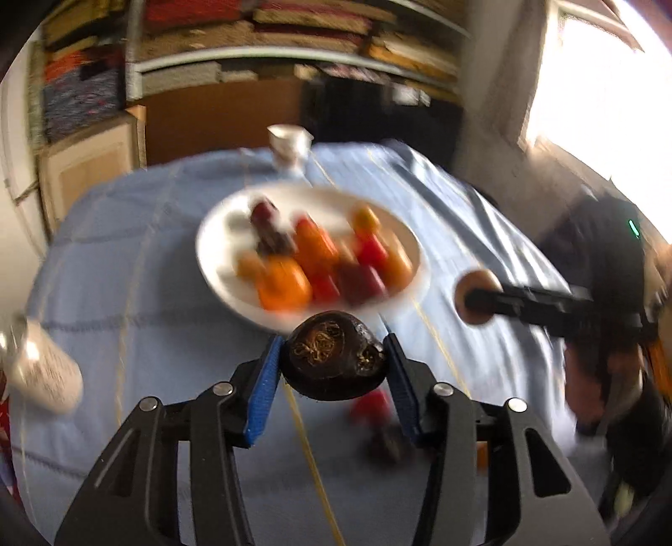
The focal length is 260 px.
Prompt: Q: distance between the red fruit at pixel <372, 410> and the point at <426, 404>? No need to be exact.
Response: 112 mm

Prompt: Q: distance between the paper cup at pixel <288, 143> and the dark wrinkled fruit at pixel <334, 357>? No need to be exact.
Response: 429 mm

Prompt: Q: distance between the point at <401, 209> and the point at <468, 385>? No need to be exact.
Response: 316 mm

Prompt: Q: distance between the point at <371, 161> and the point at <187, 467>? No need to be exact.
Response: 658 mm

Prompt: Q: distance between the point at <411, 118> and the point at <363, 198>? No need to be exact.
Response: 1223 mm

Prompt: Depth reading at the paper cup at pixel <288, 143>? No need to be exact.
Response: 422 mm

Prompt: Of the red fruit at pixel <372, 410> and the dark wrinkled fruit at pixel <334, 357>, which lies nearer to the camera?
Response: the dark wrinkled fruit

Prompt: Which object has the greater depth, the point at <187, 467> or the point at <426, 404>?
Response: the point at <187, 467>

